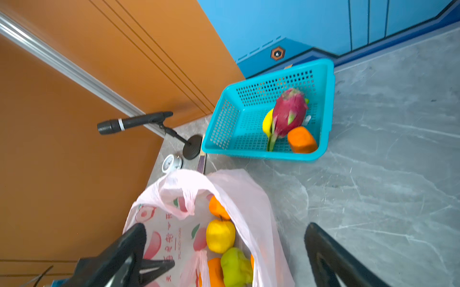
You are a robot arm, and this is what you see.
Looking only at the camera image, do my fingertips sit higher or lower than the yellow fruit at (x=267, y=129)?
lower
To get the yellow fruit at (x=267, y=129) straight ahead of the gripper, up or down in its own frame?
down
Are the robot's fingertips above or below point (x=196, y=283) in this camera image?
above
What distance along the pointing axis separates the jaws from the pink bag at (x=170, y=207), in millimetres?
about 192 mm
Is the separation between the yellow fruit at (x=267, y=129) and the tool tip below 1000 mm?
yes
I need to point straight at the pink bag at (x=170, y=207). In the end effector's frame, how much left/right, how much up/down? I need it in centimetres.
left: 11.6 cm / down: 19.8 cm
